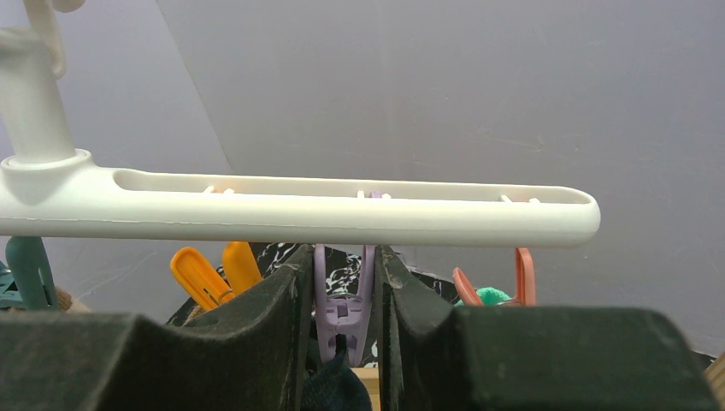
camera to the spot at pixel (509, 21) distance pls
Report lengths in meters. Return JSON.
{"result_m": 0.386}

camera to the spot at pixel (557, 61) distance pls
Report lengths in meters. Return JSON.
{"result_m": 0.386}

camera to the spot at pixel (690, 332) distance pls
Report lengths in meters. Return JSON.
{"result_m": 0.506}

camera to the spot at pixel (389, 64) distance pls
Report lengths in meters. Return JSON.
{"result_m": 0.478}

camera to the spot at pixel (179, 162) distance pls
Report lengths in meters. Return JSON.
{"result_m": 0.674}

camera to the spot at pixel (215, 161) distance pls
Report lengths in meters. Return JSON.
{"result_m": 0.744}

